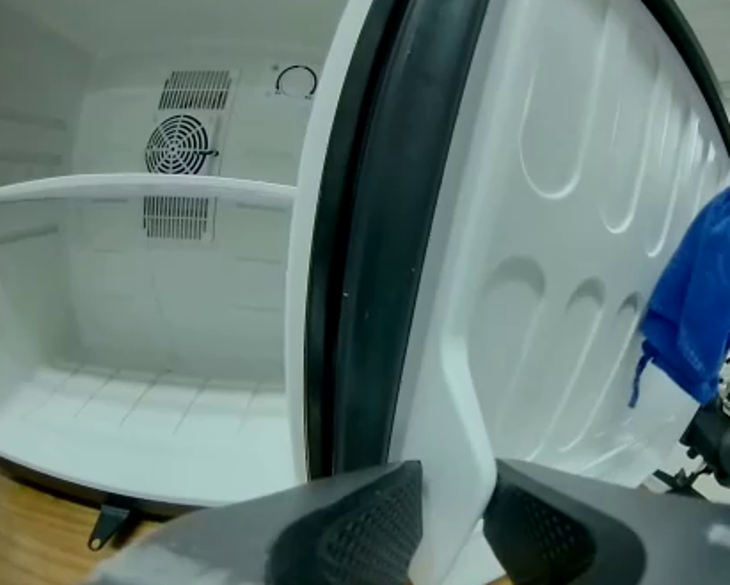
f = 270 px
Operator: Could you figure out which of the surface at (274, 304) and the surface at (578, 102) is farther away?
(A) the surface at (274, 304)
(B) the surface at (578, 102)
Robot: A
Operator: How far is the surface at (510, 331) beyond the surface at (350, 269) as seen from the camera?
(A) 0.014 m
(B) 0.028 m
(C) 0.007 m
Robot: B
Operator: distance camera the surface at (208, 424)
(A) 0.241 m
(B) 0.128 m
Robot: A
